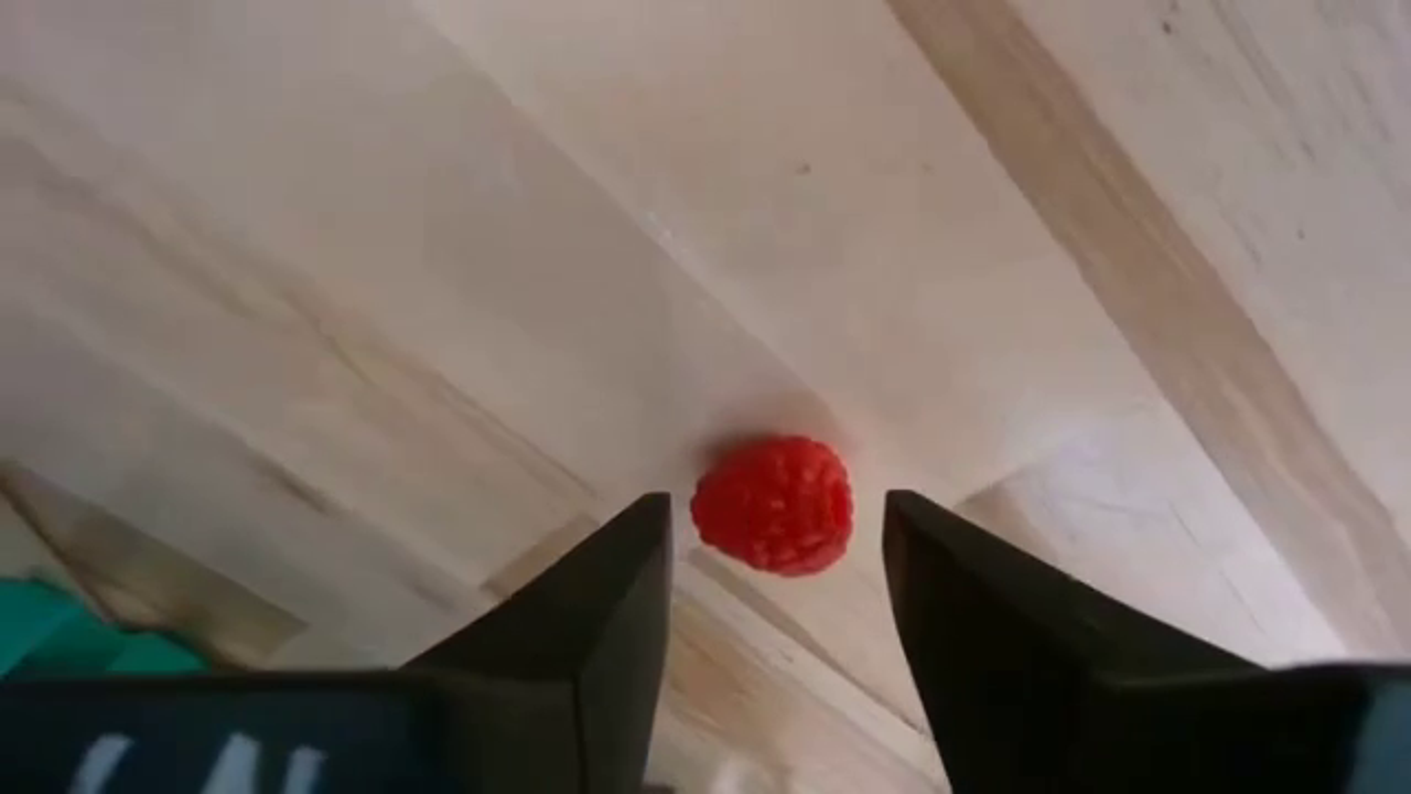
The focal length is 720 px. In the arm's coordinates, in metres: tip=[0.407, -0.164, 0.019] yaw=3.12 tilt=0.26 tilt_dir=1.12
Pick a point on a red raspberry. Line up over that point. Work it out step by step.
Red raspberry: at (774, 506)
Where the gripper would land: (789, 483)
Gap right in the picture ≈ -0.002 m
Gap up in the picture ≈ -0.003 m
Picture right, in the arm's axes = (cos(yaw), sin(yaw)) = (cos(3.12), sin(3.12)) = (-1.000, 0.022)
Picture up, in the arm's axes = (-sin(yaw), cos(yaw)) = (-0.022, -1.000)
Move = gap right × picture right + gap up × picture up = -0.002 × (-1.000, 0.022) + (-0.003) × (-0.022, -1.000) = (0.002, 0.003) m
New position = tip + move = (0.407, -0.164) + (0.002, 0.003) = (0.409, -0.161) m
Distance to move = √(0.002² + 0.003²) = 0.004 m
Lined up before moving (within 0.02 m)? 0.004 < 0.02, so yes
